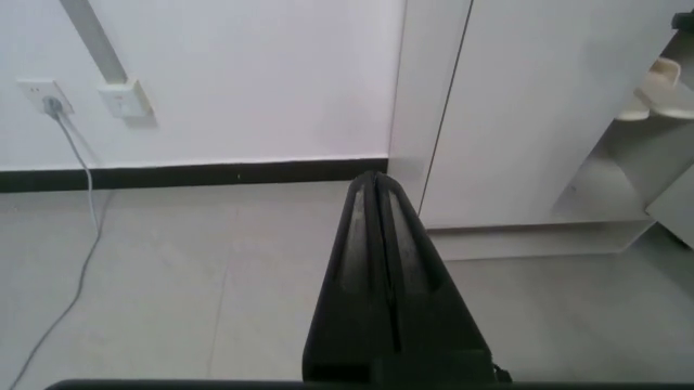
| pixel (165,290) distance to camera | 0.804 metres |
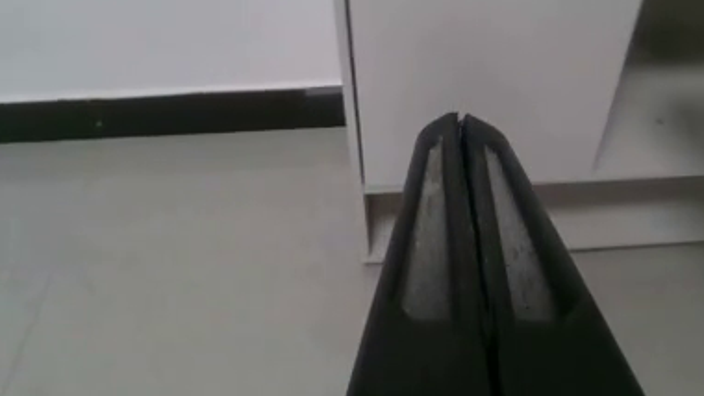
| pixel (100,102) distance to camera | 0.954 metres |
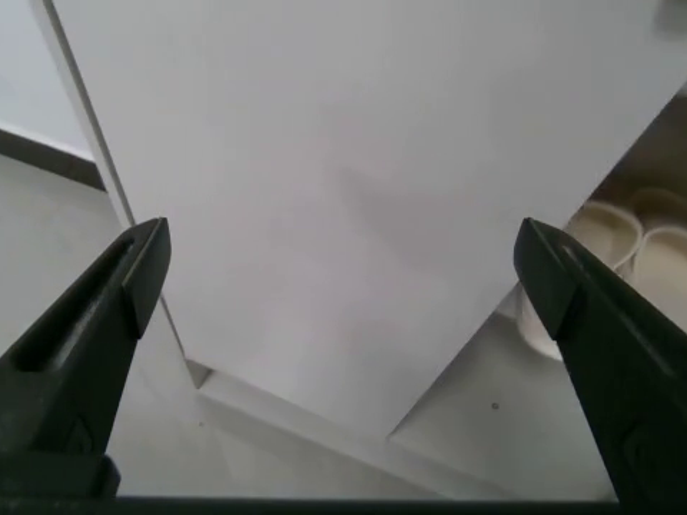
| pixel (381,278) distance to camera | 0.317 metres |
